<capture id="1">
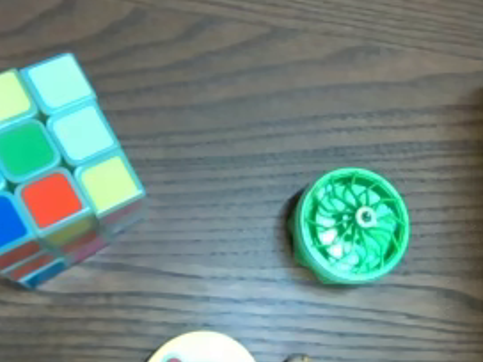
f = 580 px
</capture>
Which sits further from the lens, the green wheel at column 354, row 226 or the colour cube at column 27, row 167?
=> The green wheel, I'd say.
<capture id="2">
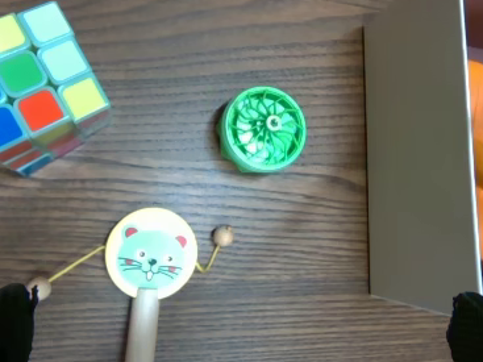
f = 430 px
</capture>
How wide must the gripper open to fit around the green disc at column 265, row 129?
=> It's about 5.3 cm across.
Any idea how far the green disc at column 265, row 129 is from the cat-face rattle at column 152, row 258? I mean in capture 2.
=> They're about 9.7 cm apart.
